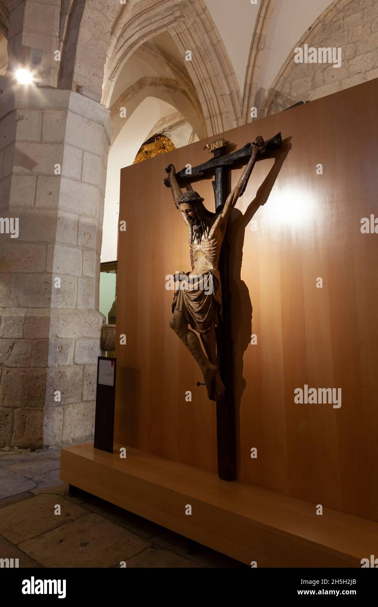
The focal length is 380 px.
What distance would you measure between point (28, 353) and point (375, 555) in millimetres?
3673

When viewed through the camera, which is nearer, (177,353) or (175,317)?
(175,317)

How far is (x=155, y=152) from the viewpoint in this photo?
39.6ft

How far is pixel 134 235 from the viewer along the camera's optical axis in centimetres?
309

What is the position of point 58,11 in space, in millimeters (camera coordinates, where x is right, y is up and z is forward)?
(-1655, 3693, 4789)

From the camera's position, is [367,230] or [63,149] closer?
[367,230]

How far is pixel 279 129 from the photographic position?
2.32 m

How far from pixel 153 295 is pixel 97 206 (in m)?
2.42

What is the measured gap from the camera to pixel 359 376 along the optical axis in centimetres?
186

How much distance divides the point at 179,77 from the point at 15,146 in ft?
21.0

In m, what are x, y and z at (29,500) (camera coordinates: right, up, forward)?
(-1.14, -1.40, 2.70)

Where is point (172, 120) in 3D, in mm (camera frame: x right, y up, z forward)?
(-506, 5664, 11703)

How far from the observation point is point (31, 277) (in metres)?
4.27

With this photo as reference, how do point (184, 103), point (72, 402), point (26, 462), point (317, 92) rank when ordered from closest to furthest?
point (26, 462) → point (72, 402) → point (317, 92) → point (184, 103)

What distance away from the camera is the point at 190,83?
941cm

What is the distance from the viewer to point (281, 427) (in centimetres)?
211

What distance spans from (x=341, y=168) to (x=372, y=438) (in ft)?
4.55

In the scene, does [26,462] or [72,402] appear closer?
[26,462]

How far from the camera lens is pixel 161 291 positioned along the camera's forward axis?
2809 mm

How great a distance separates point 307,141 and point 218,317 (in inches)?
45.0

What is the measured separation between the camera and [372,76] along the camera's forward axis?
671 centimetres

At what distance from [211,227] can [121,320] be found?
1172mm

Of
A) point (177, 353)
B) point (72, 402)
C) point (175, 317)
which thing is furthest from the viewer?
point (72, 402)
